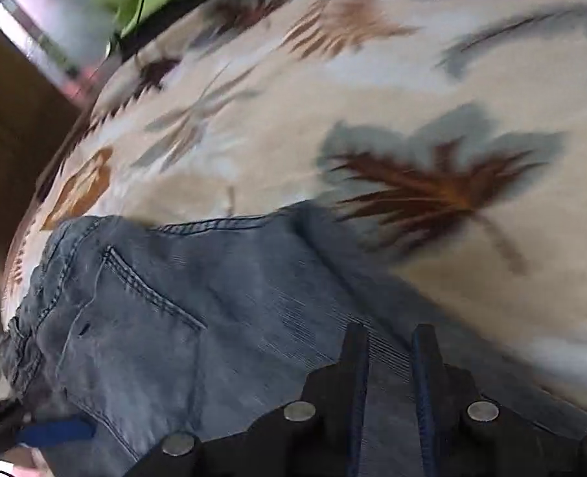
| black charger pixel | No black charger visible |
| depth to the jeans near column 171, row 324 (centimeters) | 22.0 |
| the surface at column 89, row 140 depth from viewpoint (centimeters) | 52.3 |
